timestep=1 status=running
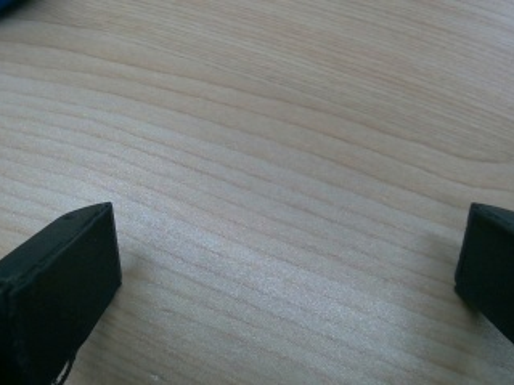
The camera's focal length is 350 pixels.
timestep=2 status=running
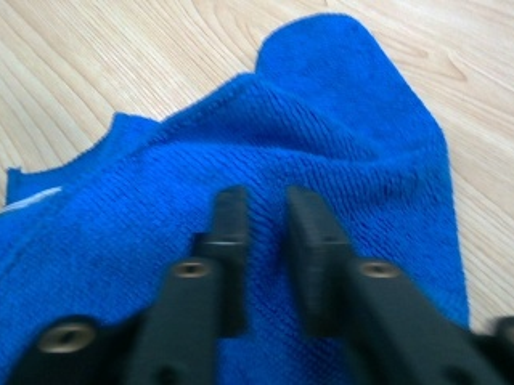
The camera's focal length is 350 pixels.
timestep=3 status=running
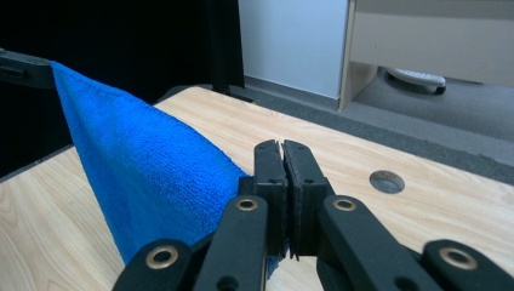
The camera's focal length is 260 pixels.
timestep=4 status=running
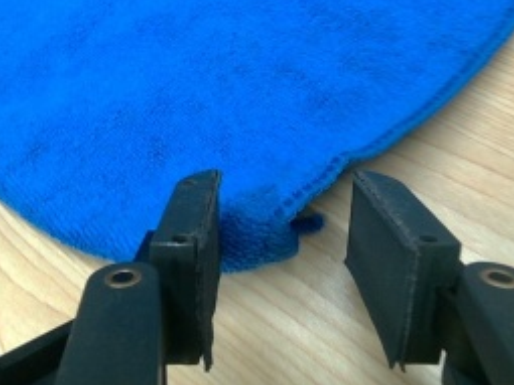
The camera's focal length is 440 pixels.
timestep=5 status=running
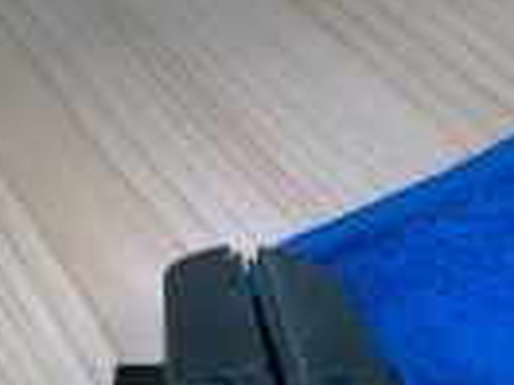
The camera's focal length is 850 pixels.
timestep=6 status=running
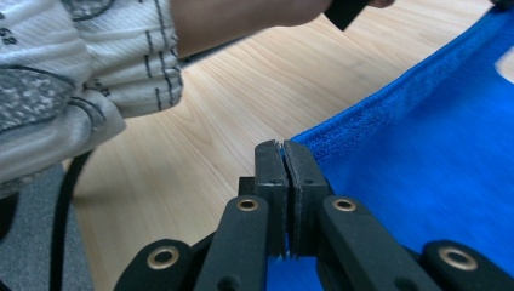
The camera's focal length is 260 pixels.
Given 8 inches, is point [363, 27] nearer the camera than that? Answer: no
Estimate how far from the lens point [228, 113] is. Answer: 10.9 inches
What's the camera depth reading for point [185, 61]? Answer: 14.0 inches
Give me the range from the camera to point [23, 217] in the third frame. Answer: 16.0 inches
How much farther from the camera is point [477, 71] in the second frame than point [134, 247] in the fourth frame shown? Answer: 2.8 inches
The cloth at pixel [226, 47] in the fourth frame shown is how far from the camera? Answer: 6.5 inches
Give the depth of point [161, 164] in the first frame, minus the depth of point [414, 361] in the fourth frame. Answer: 1.4 inches
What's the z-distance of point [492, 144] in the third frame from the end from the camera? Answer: 5.2 inches
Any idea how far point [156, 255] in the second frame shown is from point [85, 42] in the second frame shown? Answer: 7.8 inches
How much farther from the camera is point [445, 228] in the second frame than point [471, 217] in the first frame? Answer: 1.9 inches
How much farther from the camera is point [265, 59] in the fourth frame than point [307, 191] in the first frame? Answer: 2.0 inches
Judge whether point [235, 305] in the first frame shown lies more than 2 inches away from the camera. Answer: yes
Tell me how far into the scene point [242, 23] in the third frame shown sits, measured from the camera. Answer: 70.3 inches
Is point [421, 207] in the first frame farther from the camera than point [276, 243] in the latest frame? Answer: yes
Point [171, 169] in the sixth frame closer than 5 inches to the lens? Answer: no
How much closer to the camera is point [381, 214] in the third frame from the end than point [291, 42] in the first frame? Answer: 2.2 inches
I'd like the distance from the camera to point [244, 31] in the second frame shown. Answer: 8.8 inches
